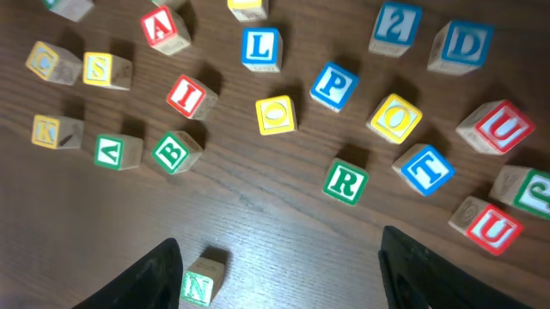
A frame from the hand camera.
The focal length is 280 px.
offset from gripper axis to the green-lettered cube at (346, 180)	right: 6.1 centimeters, down: 4.5 centimeters
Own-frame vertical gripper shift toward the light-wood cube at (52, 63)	up
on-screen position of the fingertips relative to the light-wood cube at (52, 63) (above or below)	below
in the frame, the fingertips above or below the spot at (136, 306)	above
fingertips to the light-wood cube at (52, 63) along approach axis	21.4 centimeters
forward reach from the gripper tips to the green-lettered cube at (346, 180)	12.8 centimeters
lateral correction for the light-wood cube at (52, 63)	left
